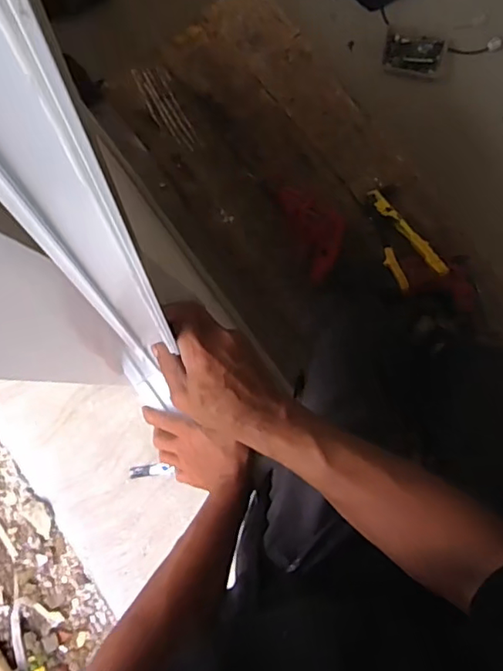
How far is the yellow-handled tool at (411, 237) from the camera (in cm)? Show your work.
Edge pixels: (371, 190), (445, 276)
True span across the view ~ 23.6 cm
Apparent span = sqrt((445 - 371)**2 + (276 - 190)**2) = 113 px
Focal length ~ 550 px
Depth = focal length * true span / apparent span = 550 * 23.6 / 113 = 114.9 cm
